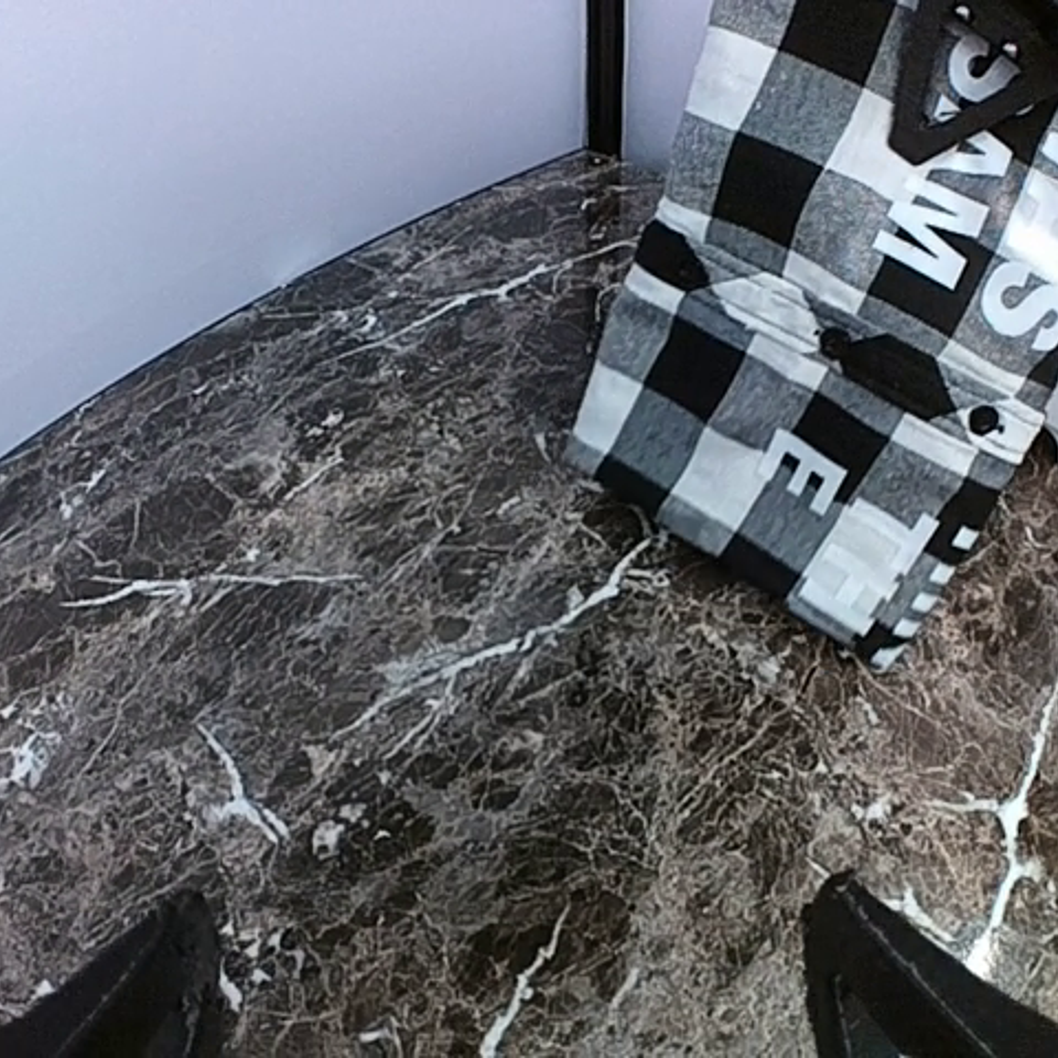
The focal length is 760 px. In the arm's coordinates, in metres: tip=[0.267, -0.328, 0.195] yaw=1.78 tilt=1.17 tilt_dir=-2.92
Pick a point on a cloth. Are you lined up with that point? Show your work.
Cloth: pixel (840, 331)
Spot straight below the gripper: (528, 1037)
Error right in the picture ≈ 0.125 m
Error up in the picture ≈ 0.209 m
Picture right, in the arm's axes = (cos(yaw), sin(yaw)) = (cos(1.78), sin(1.78)) = (-0.208, 0.978)
Picture up, in the arm's axes = (-sin(yaw), cos(yaw)) = (-0.978, -0.208)
Move = error right × picture right + error up × picture up = 0.125 × (-0.208, 0.978) + 0.209 × (-0.978, -0.208) = (-0.230, 0.079) m
Target = tip + move = (0.267, -0.328) + (-0.230, 0.079) = (0.037, -0.249) m
Distance to move = √((-0.230)² + 0.079²) = 0.243 m
Lined up (within 0.02 m)? 0.243 ≥ 0.02, so no
